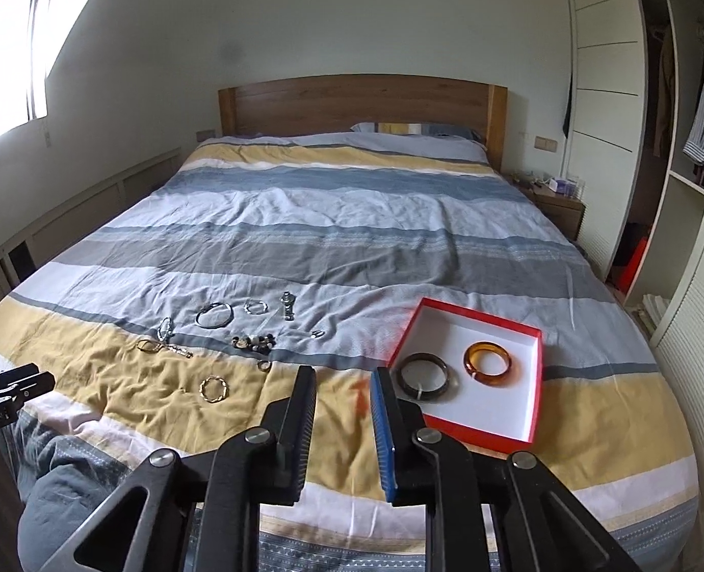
[request] which one closer to camera, the spot at pixel <205, 284> or the spot at pixel <120, 353>? Answer in a sentence.
[reply] In this photo, of the spot at pixel <205, 284> and the spot at pixel <120, 353>, the one closer to the camera is the spot at pixel <120, 353>.
[request] From where this photo was taken, how far away is the spot at pixel <572, 331>? No need to be exact. Answer in a sentence.
[reply] The depth of the spot at pixel <572, 331> is 453 mm.
[request] Which of the two, the spot at pixel <448, 88> or the spot at pixel <427, 391>, is further from the camera? Answer in a sentence.
[reply] Seen from the camera, of the spot at pixel <448, 88> and the spot at pixel <427, 391> the further one is the spot at pixel <448, 88>.
[request] Could you check which is nearer to the camera, the spot at pixel <89, 413> or the spot at pixel <517, 89>? Answer in a sentence.
[reply] Between the spot at pixel <89, 413> and the spot at pixel <517, 89>, the one closer to the camera is the spot at pixel <89, 413>.
